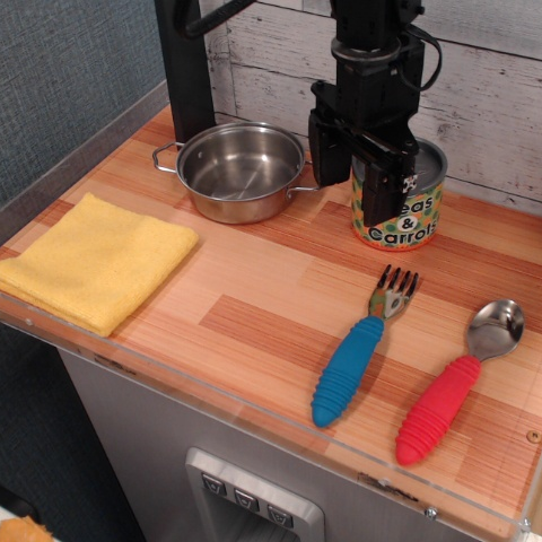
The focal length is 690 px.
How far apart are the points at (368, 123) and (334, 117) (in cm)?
4.9
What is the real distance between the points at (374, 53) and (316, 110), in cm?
8.1
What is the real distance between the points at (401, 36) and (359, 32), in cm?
3.9
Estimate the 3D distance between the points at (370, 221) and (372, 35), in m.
0.115
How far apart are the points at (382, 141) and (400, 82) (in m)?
0.039
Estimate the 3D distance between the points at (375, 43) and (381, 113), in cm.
4.7
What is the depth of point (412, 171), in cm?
41.2
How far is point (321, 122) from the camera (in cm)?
45.5
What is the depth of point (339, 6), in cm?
38.0
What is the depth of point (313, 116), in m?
0.455
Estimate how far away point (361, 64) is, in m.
0.386
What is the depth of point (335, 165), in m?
0.479
